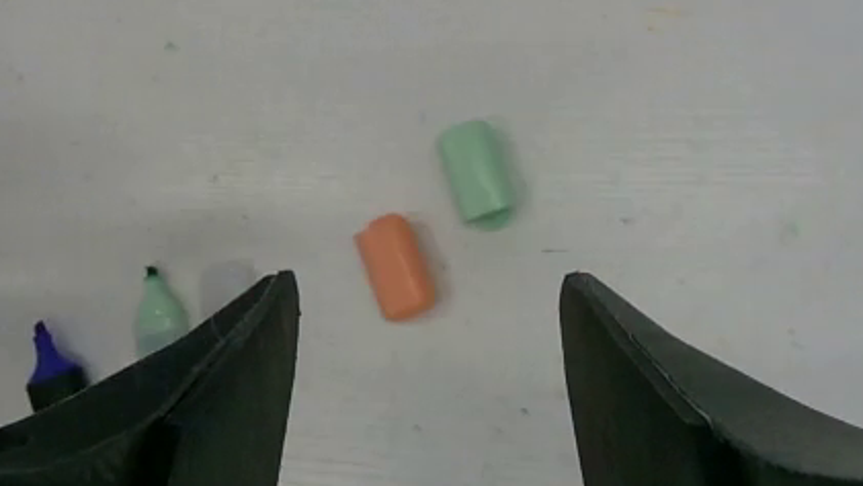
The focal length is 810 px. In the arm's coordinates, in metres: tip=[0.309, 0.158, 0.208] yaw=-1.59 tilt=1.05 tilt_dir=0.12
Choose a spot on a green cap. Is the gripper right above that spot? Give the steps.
Green cap: pixel (474, 163)
Where the gripper would land: (543, 282)
Offset right in the picture ≈ -0.025 m
Offset up in the picture ≈ 0.049 m
Picture right, in the arm's axes = (cos(yaw), sin(yaw)) = (cos(-1.59), sin(-1.59)) = (-0.019, -1.000)
Picture up, in the arm's axes = (-sin(yaw), cos(yaw)) = (1.000, -0.019)
Move = offset right * picture right + offset up * picture up = -0.025 * (-0.019, -1.000) + 0.049 * (1.000, -0.019) = (0.049, 0.024) m
Target = tip + move = (0.309, 0.158) + (0.049, 0.024) = (0.358, 0.182) m
Distance to move = sqrt(0.049^2 + 0.024^2) = 0.055 m
Lined up (within 0.02 m)? 0.055 >= 0.02, so no
